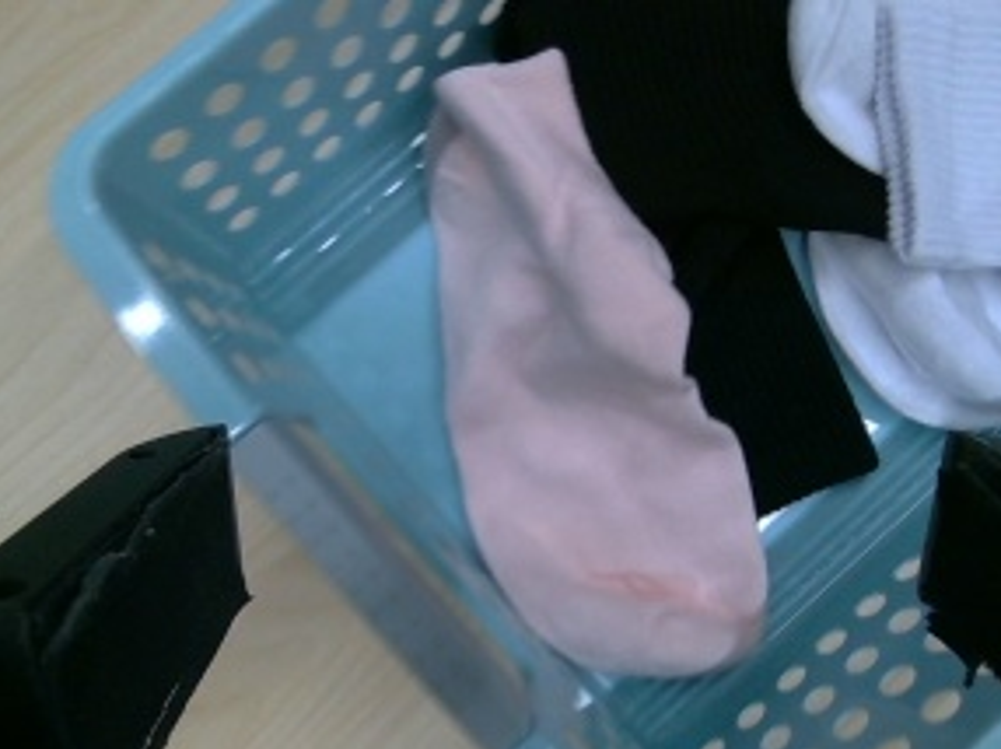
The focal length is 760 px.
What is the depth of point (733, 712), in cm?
21.5
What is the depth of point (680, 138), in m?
0.206
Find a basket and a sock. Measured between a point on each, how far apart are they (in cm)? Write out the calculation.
Basket: pixel (239, 211), depth ≈ 20.2 cm
Sock: pixel (596, 456), depth ≈ 21.9 cm
Offset across the image ≈ 11.7 cm
Depth offset = 21.9 − 20.2 = 1.7 cm
Total distance = √(offset across the image² + depth offset²) = √(11.7² + 1.7²) = 11.8 cm
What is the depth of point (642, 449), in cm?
21.4
